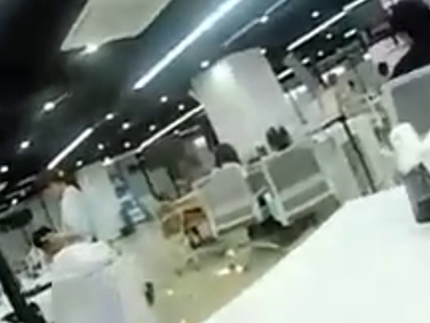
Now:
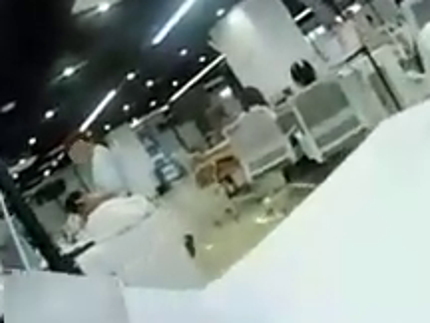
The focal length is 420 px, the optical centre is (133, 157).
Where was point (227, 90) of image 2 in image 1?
[202, 140]
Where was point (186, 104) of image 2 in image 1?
[159, 149]
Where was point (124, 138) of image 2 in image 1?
[95, 177]
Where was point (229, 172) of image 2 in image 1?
[196, 224]
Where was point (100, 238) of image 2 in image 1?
[61, 279]
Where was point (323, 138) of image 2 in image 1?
[291, 201]
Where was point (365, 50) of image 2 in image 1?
[342, 118]
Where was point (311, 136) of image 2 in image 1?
[279, 199]
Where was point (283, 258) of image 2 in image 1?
out of view
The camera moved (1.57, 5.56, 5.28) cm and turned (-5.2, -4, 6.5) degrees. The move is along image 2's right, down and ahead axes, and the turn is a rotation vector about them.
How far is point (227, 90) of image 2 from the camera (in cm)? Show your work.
Same point in image 1: (202, 140)
Lens distortion: small
With the camera's turn undone = (202, 140) rotated by (5.2, 4, -6.5) degrees = (229, 92)
Disparity in x = 229 − 227 = 2 px, too small to triangulate
Depth by eye ≈ 477.2 cm
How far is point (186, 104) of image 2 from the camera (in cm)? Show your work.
Same point in image 1: (159, 149)
Lens distortion: small
With the camera's turn undone = (159, 149) rotated by (5.2, 4, -6.5) degrees = (186, 106)
Disparity in y = 106 − 104 = 2 px, too small to triangulate
Depth by eye ≈ 485.2 cm
